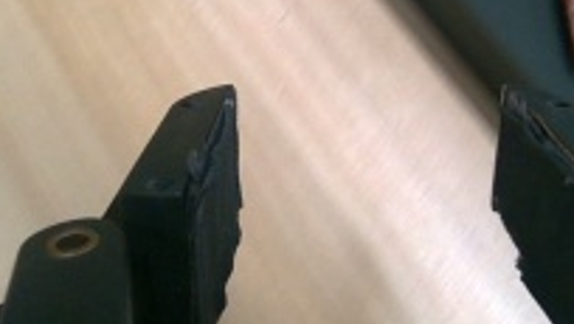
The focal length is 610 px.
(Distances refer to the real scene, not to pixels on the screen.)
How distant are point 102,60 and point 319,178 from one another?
0.271 feet

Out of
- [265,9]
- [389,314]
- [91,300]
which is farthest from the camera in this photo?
[265,9]

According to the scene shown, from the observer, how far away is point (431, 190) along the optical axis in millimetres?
189

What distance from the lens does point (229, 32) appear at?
20.5 cm

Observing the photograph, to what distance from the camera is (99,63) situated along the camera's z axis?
20.5cm

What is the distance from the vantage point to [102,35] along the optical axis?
0.679 ft

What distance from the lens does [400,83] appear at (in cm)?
19.7

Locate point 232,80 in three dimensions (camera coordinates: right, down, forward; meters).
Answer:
(-0.018, -0.027, 0.201)

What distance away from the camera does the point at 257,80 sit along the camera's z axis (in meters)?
0.200

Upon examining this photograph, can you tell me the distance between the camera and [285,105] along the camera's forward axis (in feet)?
0.649

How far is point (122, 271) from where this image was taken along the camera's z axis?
6.6 cm

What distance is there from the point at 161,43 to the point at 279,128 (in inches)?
1.97

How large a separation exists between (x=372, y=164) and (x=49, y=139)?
103mm

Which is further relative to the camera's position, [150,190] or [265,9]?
[265,9]

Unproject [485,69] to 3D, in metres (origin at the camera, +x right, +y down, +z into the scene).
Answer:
(0.062, -0.029, 0.187)

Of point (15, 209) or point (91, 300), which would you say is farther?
point (15, 209)

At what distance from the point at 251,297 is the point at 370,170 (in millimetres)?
52

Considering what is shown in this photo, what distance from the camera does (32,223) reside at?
0.636 feet

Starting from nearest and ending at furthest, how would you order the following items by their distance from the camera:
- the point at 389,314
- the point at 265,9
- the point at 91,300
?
the point at 91,300 → the point at 389,314 → the point at 265,9

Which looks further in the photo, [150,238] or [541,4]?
[541,4]

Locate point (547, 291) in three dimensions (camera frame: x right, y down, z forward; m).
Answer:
(0.036, 0.018, 0.085)

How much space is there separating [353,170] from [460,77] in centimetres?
4.7
